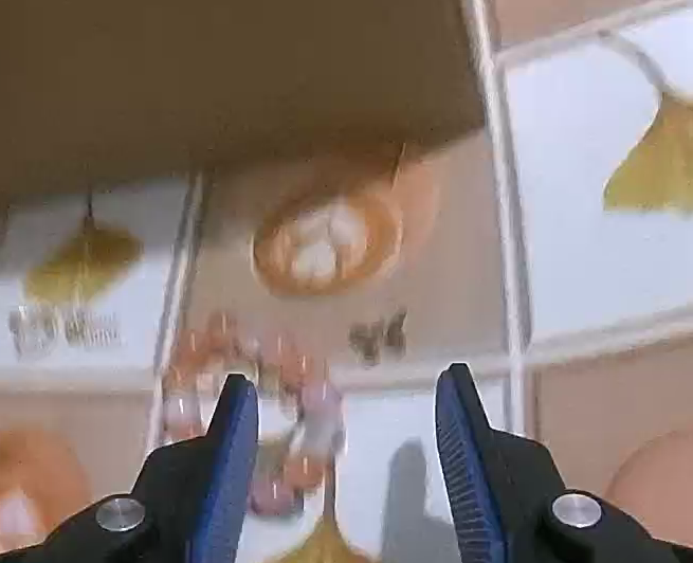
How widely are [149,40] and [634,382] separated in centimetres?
14.1

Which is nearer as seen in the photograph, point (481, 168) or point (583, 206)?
point (583, 206)

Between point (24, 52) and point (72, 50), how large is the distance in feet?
0.05

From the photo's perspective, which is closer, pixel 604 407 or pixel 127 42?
pixel 604 407

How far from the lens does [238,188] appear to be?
201 millimetres

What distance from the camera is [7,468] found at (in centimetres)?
17.8

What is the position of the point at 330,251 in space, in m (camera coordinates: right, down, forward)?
(-0.004, -0.008, 0.179)

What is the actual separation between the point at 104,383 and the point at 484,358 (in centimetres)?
10.9

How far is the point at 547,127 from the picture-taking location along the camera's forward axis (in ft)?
0.56

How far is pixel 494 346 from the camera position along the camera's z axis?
15.0 cm

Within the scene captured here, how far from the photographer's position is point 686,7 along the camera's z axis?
0.16 meters

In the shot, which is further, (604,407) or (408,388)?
(408,388)

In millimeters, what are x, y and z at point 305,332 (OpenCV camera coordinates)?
(-11, 13, 169)

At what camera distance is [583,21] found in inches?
7.01

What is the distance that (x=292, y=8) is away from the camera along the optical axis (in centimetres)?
14.4

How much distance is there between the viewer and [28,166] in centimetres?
20.6

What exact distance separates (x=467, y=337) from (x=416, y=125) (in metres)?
0.07
